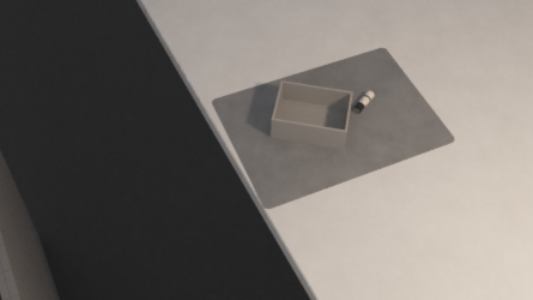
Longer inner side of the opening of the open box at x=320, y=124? Approx. 11.7 cm.
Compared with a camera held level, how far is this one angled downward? Approx. 53 deg.
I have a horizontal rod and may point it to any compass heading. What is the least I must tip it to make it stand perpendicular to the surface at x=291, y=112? Approx. 90 deg.
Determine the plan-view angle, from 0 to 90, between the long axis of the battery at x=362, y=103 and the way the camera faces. Approx. 35 deg.
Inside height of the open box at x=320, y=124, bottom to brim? Approx. 4.2 cm.
